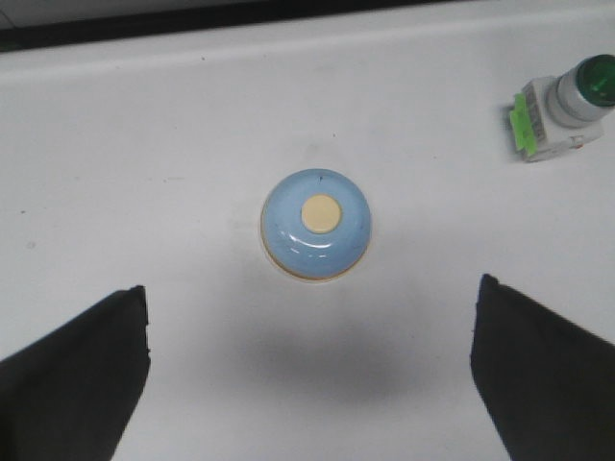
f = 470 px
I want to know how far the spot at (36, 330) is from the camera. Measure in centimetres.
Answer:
25 centimetres.
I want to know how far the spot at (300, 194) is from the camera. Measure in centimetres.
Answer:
25 centimetres.
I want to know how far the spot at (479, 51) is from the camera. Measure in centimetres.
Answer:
31 centimetres.
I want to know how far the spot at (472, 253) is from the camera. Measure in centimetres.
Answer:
28 centimetres.
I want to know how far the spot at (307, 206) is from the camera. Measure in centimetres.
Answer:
24 centimetres.
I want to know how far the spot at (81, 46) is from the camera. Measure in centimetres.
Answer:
29 centimetres.
